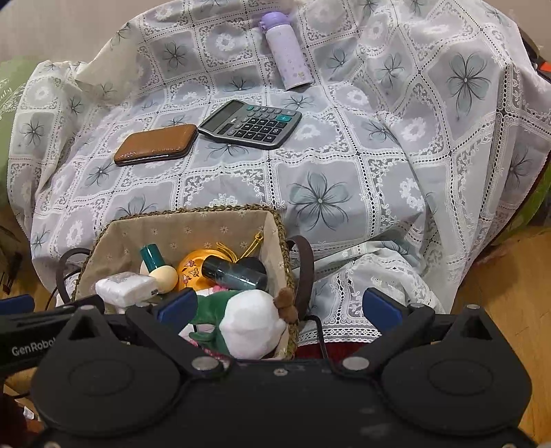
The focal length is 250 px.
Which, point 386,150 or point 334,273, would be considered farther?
point 386,150

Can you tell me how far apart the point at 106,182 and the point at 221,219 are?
0.781ft

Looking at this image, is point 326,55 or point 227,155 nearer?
point 227,155

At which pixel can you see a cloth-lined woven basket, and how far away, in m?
[192,220], 0.297 m

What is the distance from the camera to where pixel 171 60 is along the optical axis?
46.8cm

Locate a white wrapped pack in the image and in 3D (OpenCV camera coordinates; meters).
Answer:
(123, 288), at (-0.153, 0.059, 0.210)

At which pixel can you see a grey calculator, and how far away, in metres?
(251, 124), 0.387 metres

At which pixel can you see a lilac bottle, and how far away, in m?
(286,51), 0.443 m

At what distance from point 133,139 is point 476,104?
52.2 centimetres

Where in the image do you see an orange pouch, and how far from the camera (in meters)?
[192,272], 0.280 meters

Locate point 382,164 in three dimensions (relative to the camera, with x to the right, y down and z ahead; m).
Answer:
(0.131, -0.083, 0.313)

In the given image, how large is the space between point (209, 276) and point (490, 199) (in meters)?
0.335

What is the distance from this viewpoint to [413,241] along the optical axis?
30.8 cm

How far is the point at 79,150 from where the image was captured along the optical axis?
426mm

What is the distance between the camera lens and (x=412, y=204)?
0.934 ft

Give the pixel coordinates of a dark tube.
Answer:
[236, 274]

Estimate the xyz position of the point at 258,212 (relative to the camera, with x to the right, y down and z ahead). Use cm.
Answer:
(-2.8, -1.7, 29.6)

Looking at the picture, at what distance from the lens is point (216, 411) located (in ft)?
0.132

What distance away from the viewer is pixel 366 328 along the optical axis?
21.6 cm

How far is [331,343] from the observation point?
8.32 inches

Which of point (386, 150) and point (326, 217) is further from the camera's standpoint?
point (386, 150)

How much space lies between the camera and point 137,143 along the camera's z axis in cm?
38.5

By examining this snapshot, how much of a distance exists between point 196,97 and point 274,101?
0.214 meters
